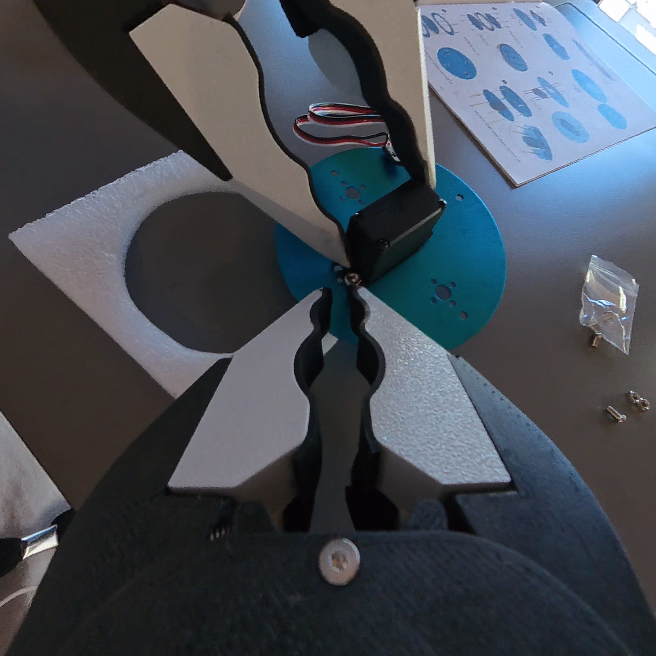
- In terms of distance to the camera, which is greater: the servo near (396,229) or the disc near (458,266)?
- the disc
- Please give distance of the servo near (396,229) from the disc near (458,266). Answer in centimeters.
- about 5.3 cm
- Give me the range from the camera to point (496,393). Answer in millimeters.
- about 82 mm
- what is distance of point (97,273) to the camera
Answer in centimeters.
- about 14.2 cm
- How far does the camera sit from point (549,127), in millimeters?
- about 293 mm
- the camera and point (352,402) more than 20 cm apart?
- no
